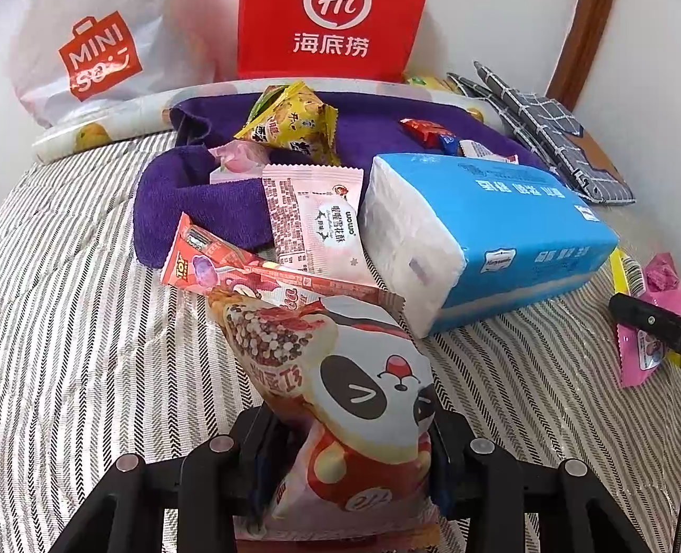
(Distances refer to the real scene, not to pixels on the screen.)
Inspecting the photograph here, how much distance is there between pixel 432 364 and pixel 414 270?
43 millimetres

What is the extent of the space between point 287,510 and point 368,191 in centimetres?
15.4

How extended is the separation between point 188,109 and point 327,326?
0.27 metres

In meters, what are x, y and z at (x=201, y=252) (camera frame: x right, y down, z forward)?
(-0.064, -0.012, 0.140)

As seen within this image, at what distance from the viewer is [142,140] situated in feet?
0.93

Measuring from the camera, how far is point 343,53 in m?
0.34

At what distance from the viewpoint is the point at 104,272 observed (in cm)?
15.4

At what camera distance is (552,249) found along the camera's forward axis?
0.13 metres

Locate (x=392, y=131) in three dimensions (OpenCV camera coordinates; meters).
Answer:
(0.054, -0.157, 0.324)

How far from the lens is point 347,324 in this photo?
8.4cm

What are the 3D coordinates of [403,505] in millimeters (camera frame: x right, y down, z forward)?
(15, 56, 65)

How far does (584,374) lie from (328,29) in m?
0.43

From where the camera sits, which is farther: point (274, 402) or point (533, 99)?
point (533, 99)

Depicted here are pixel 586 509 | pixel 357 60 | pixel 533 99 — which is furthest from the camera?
pixel 533 99

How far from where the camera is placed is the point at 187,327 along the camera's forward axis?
13.9 centimetres

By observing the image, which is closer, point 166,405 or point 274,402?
point 274,402

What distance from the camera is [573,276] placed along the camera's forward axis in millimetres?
168

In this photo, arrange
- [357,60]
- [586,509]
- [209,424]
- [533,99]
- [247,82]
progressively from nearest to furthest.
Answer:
1. [586,509]
2. [209,424]
3. [247,82]
4. [357,60]
5. [533,99]

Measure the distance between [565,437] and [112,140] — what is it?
45.5 centimetres

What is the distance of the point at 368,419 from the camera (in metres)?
0.07

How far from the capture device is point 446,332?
153 millimetres

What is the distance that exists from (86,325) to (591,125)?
87.5 cm

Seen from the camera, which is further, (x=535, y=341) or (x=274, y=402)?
(x=535, y=341)
